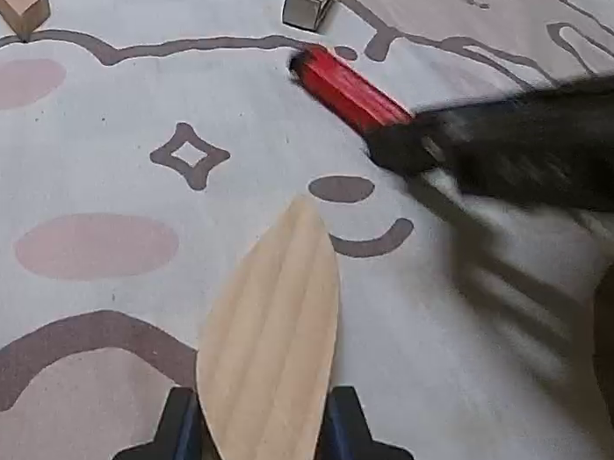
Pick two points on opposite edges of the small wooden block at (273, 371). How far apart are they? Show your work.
Actual size: about 2.9 cm
Endpoints: (196, 356), (328, 382)
Apparent size = sqrt((328 - 196)^2 + (382 - 356)^2) = 135 px
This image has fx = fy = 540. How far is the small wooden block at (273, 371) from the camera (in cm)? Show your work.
Depth = focal length * actual size / apparent size = 540 * 2.9 / 135 = 11.6 cm
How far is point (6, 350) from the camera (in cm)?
13.0
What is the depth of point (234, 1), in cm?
27.8
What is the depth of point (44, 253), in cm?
15.3
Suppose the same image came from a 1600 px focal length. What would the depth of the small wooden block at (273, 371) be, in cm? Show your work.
Depth = focal length * actual size / apparent size = 1600 * 2.9 / 135 = 34.4 cm
